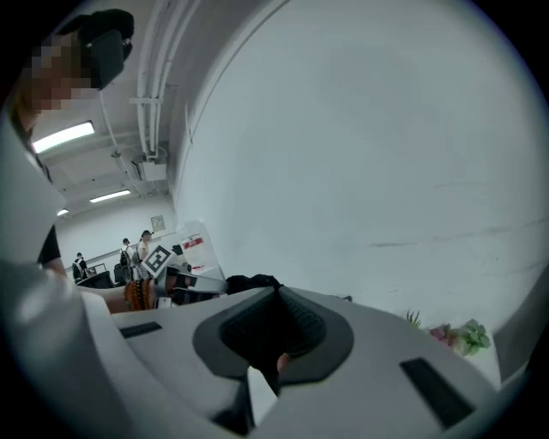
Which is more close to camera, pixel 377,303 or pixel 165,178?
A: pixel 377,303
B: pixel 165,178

A

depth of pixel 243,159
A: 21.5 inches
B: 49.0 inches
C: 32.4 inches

A

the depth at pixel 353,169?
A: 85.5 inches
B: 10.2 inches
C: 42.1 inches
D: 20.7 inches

B

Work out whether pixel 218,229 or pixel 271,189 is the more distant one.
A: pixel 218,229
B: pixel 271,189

A

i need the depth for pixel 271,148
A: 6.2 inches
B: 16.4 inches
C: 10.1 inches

B

